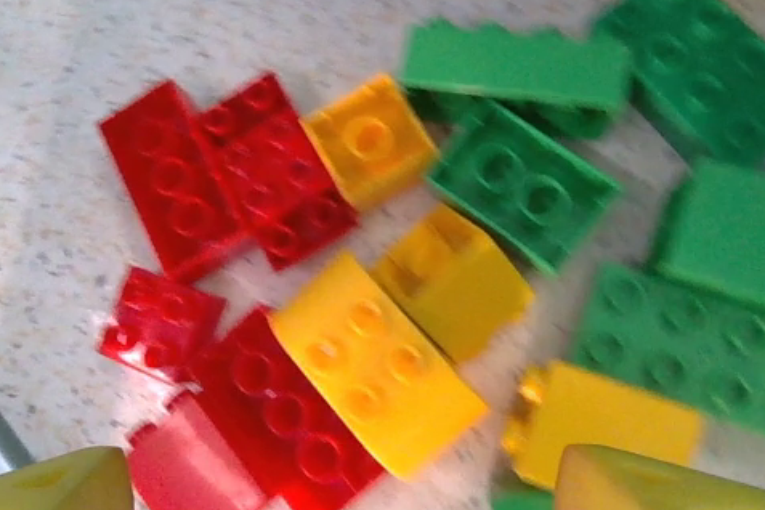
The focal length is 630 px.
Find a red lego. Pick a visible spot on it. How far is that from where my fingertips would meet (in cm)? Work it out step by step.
Where the fingertips would meet: pixel (342, 478), depth ≈ 9.3 cm
Red lego: pixel (164, 319), depth ≈ 20.4 cm
Forward = object depth - fingertip depth = 20.4 - 9.3 = 11.1 cm
Right of the fingertips ≈ -5.6 cm
Down from the fingertips ≈ -1.0 cm
Distance = sqrt(forward^2 + right^2 + down^2) = sqrt(11.1^2 + (-5.6)^2 + (-1.0)^2) = 12.5 cm
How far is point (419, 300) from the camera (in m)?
0.176
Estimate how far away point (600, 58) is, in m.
0.175
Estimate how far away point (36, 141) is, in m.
0.253
